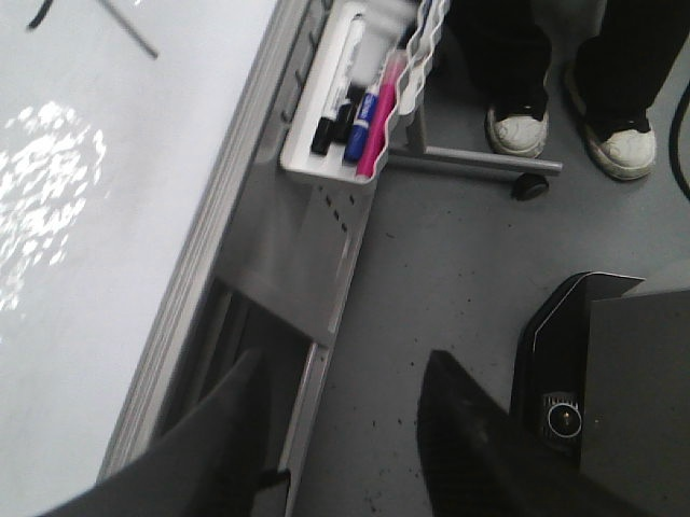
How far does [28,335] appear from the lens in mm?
234

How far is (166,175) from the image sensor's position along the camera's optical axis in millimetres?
276

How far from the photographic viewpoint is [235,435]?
82 mm

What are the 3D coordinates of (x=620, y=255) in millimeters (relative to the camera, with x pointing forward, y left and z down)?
(1034, -530, 36)

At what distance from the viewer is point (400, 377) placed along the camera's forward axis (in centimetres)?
103.0

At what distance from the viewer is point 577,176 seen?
43.56 inches

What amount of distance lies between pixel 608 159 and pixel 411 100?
707mm

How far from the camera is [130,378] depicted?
0.258 meters

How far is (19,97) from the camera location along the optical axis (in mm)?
239

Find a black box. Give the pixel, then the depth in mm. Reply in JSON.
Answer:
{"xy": [604, 367], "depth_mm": 743}

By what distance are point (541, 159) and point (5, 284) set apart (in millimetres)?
983

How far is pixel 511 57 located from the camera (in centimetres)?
103.9

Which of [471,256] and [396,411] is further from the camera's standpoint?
[471,256]

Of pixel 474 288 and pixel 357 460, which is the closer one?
pixel 357 460

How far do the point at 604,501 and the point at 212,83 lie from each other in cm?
27.9

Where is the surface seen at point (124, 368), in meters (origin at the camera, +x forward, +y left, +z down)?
(0.257, 0.106, 0.063)

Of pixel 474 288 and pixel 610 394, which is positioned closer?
pixel 610 394

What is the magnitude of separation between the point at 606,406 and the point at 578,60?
0.722 metres
